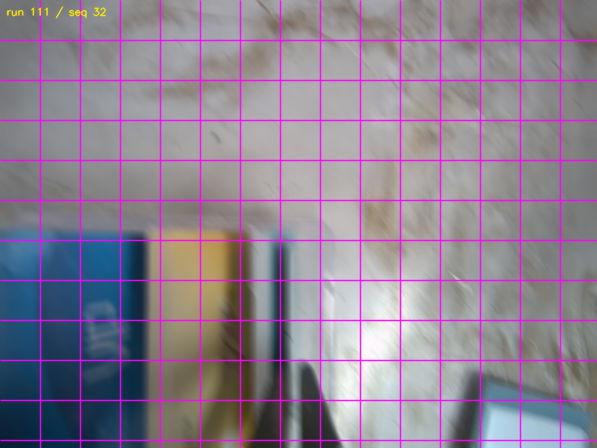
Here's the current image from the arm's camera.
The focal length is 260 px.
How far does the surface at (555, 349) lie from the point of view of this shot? 19.5cm or so.
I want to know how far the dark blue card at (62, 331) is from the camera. 7.0cm from the camera.
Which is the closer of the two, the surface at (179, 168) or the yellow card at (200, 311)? The yellow card at (200, 311) is closest.
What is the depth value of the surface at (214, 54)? About 14.6cm from the camera.
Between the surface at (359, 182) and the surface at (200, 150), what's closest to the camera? The surface at (200, 150), by the look of it.
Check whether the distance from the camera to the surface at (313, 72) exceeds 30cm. No
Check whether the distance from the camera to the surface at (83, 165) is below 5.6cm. No
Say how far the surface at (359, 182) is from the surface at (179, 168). ~10.5cm
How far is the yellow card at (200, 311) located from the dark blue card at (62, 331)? Approximately 3.7cm.
